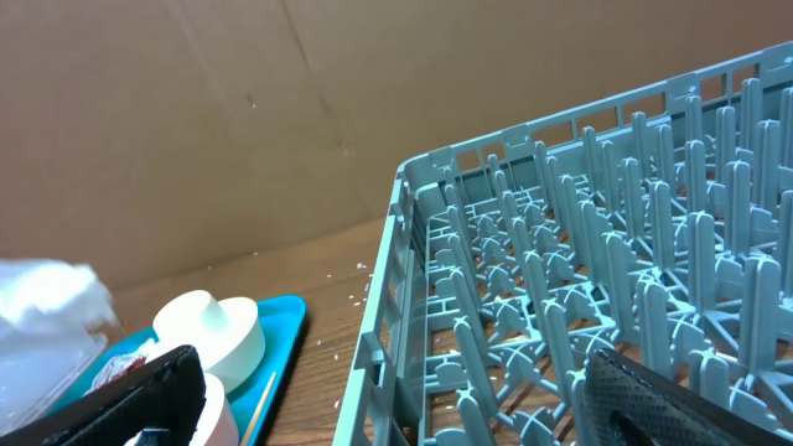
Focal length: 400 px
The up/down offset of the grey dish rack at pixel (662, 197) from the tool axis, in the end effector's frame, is 4.0 cm down.
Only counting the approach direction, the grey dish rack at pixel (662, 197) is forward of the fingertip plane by 21.7 cm.
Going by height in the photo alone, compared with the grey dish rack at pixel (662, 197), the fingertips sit lower.
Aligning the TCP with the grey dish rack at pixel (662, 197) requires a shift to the right.
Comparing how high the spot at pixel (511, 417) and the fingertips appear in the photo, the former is lower.
